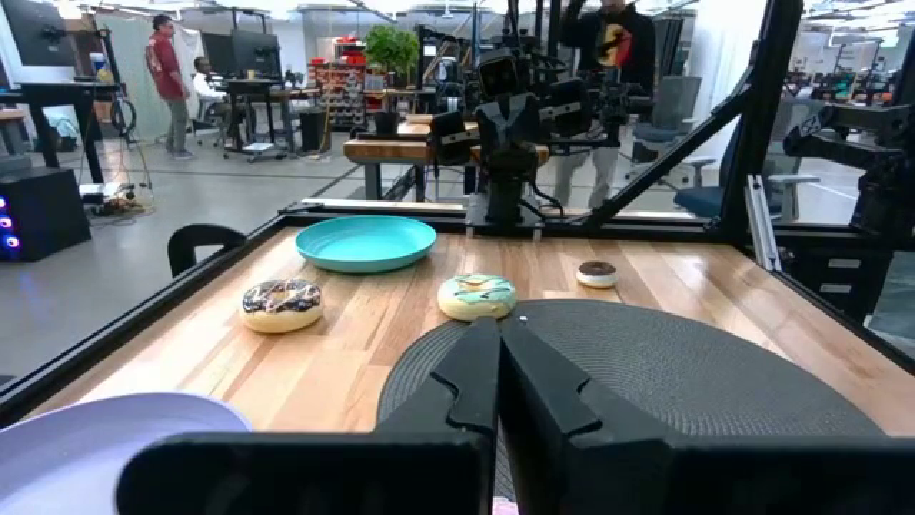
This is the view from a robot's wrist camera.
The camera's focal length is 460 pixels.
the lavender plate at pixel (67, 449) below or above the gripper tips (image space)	Below
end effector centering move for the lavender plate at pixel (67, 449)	Left 27.6 centimetres, down 16.9 centimetres
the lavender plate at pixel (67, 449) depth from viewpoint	30.9 centimetres
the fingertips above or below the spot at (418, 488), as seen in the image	Above
